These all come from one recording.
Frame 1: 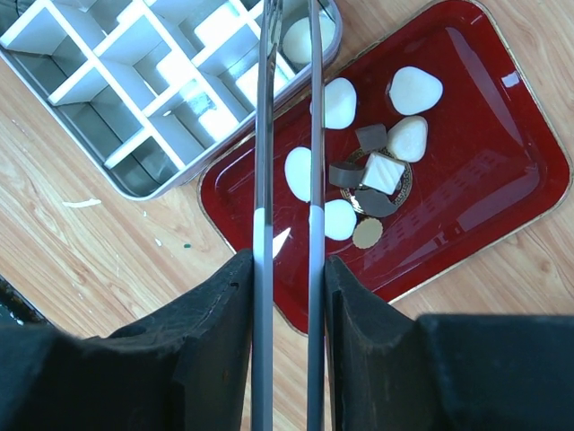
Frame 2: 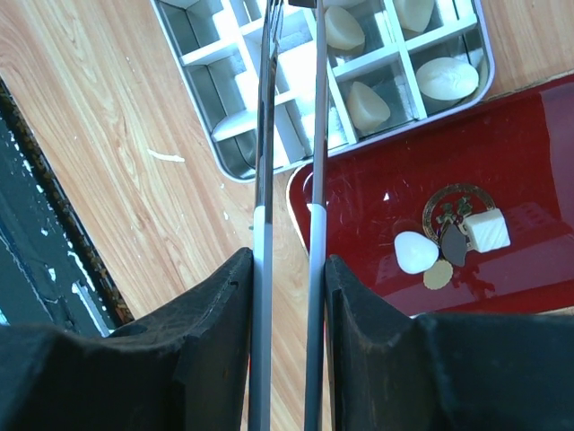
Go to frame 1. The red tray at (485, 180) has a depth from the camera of 29 centimetres.
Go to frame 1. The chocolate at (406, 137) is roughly 3 centimetres across.
